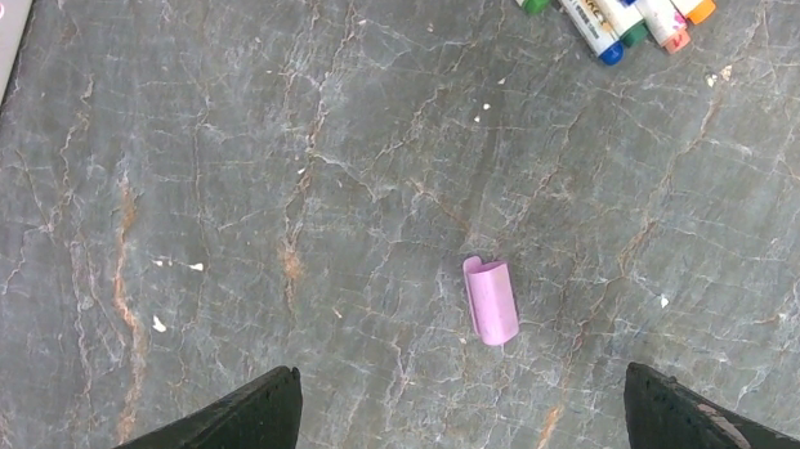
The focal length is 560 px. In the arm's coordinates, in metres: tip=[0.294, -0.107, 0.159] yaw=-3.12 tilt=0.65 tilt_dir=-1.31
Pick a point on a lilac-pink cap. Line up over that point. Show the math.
Lilac-pink cap: pixel (491, 297)
Spot straight below the gripper: (511, 274)
Error right in the picture ~ -0.008 m
Error up in the picture ~ -0.010 m
Picture right, in the arm's axes = (cos(yaw), sin(yaw)) = (cos(-3.12), sin(-3.12)) = (-1.000, -0.022)
Picture up, in the arm's axes = (-sin(yaw), cos(yaw)) = (0.022, -1.000)
Move = error right * picture right + error up * picture up = -0.008 * (-1.000, -0.022) + (-0.010) * (0.022, -1.000) = (0.008, 0.010) m
Goal = tip + move = (0.294, -0.107) + (0.008, 0.010) = (0.302, -0.097) m
Distance to move = sqrt(0.008**2 + 0.010**2) = 0.013 m
Lined up already (within 0.02 m)? 0.013 < 0.02, so yes
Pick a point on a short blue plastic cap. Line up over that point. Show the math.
Short blue plastic cap: pixel (612, 55)
Spot straight below the gripper: (511, 274)
Error right in the picture ~ 0.044 m
Error up in the picture ~ 0.102 m
Picture right, in the arm's axes = (cos(yaw), sin(yaw)) = (cos(-3.12), sin(-3.12)) = (-1.000, -0.022)
Picture up, in the arm's axes = (-sin(yaw), cos(yaw)) = (0.022, -1.000)
Move = error right * picture right + error up * picture up = 0.044 * (-1.000, -0.022) + 0.102 * (0.022, -1.000) = (-0.042, -0.103) m
Goal = tip + move = (0.294, -0.107) + (-0.042, -0.103) = (0.252, -0.210) m
Distance to move = sqrt((-0.042)**2 + (-0.103)**2) = 0.111 m
Lined up already (within 0.02 m)? 0.111 >= 0.02, so no
